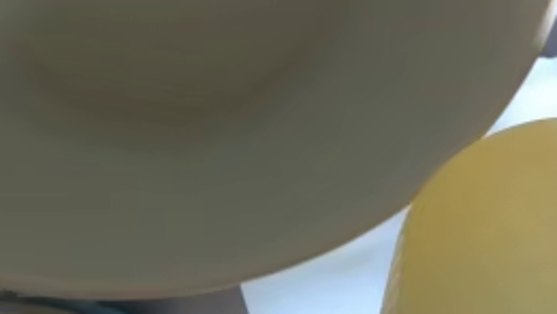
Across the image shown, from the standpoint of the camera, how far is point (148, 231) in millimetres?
135

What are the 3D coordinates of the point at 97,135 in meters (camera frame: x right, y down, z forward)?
(-0.043, -0.005, 0.173)

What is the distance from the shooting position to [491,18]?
5.54 inches

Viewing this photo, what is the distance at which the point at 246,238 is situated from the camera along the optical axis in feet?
0.42

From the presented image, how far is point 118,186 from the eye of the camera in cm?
15.3

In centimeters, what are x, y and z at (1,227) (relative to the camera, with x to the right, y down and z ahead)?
(-4.9, 1.2, 12.9)

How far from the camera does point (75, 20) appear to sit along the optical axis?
0.19 metres

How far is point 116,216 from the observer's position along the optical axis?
0.14 metres

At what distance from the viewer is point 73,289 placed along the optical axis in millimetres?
117

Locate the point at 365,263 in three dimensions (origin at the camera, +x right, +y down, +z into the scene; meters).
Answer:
(0.028, 0.033, 0.217)

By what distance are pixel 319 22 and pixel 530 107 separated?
86 mm

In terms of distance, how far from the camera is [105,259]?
0.409 feet

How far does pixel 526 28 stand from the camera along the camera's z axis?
132 mm
